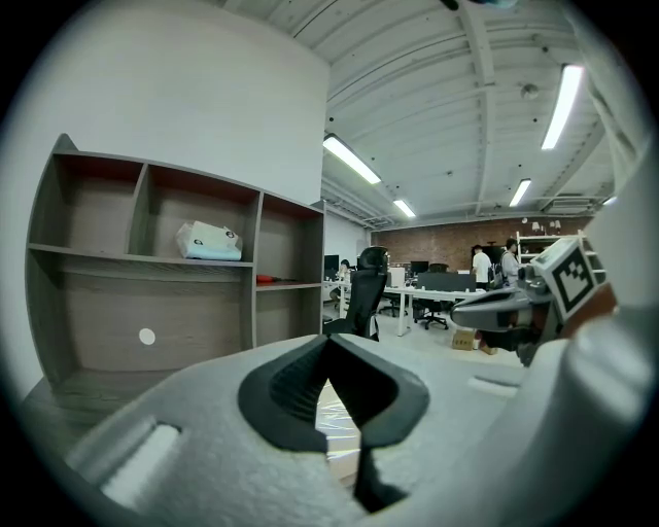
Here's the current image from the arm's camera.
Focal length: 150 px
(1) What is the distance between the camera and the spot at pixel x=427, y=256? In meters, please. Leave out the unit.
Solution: 4.27
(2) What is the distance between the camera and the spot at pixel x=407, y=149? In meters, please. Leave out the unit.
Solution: 1.92
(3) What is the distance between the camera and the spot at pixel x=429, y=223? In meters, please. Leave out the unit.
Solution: 4.20
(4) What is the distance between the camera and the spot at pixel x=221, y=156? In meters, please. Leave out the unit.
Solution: 0.40
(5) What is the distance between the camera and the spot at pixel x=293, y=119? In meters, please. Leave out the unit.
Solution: 0.60
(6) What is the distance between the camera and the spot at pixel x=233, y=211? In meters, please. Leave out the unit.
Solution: 0.45
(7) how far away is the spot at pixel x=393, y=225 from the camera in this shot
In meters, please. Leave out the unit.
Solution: 4.82
